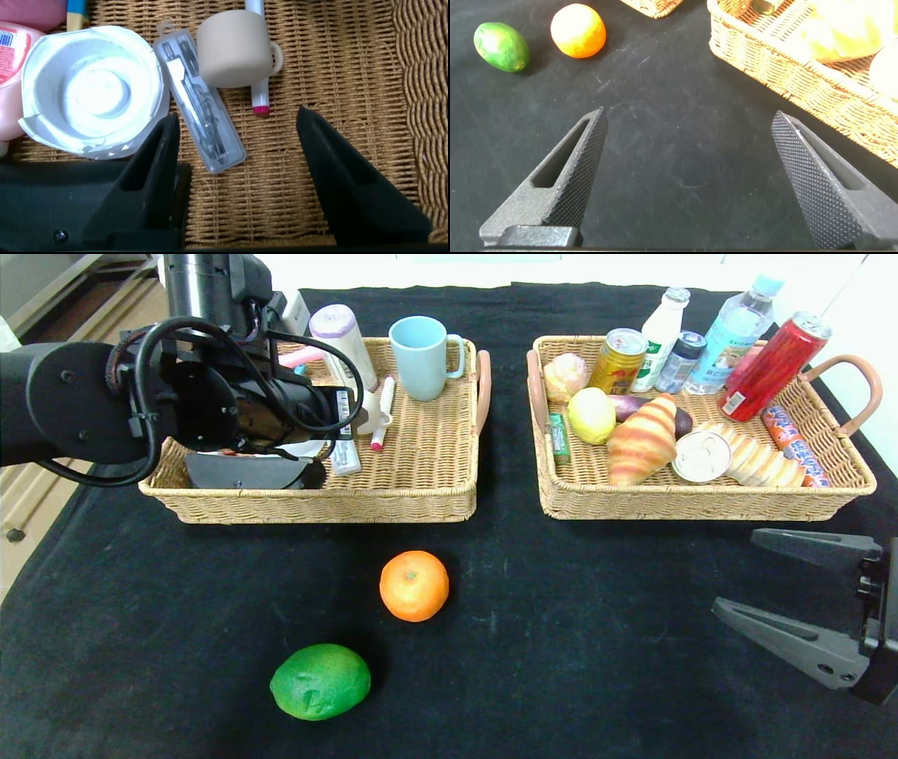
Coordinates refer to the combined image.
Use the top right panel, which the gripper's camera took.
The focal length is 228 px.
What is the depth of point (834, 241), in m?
0.077
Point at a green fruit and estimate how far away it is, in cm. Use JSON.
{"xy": [502, 46], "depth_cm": 31.7}
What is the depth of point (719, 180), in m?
0.244
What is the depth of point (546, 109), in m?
0.322
